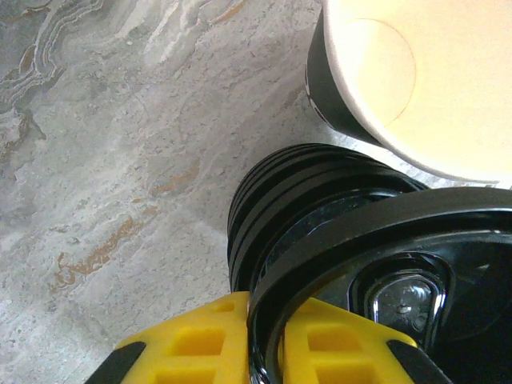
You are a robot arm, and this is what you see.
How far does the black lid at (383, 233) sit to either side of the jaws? Something like 0.022 m to the right.
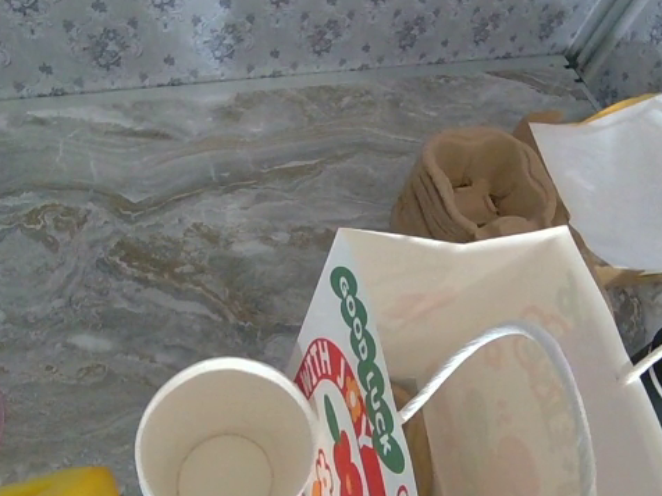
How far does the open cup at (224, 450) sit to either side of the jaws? Something like 0.108 m to the left.
